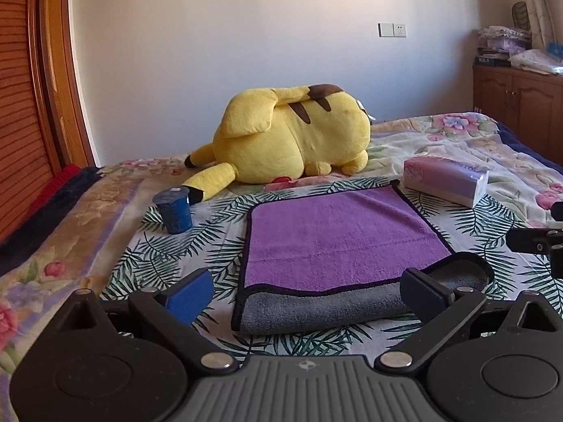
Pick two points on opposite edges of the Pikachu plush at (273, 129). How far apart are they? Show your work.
Real span ≈ 21.1 cm
Edges: (266, 87), (282, 178)
Span in pixels = sqrt((282 - 266)^2 + (178 - 87)^2) = 92 px
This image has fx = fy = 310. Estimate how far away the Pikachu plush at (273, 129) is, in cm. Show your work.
Depth = focal length * real span / span in pixels = 310 * 21.1 / 92 = 71.1 cm
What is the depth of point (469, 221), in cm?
43.5
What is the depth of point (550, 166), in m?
0.640
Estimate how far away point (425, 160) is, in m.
0.527
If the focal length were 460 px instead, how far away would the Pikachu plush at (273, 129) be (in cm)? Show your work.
Depth = focal length * real span / span in pixels = 460 * 21.1 / 92 = 105.5 cm
